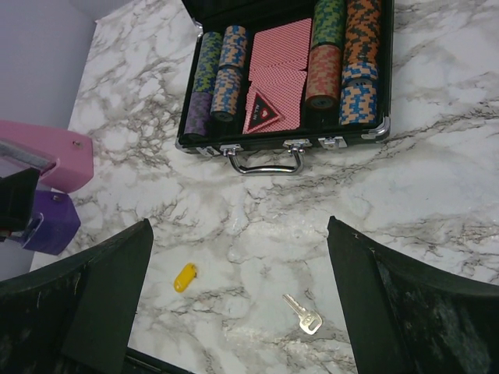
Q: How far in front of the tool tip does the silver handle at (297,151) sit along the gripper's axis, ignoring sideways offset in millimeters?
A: 189
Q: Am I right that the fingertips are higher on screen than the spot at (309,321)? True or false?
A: True
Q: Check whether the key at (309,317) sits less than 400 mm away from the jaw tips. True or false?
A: True
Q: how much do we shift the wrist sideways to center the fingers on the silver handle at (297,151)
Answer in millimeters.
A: right: 62
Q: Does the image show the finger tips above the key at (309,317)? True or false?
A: True
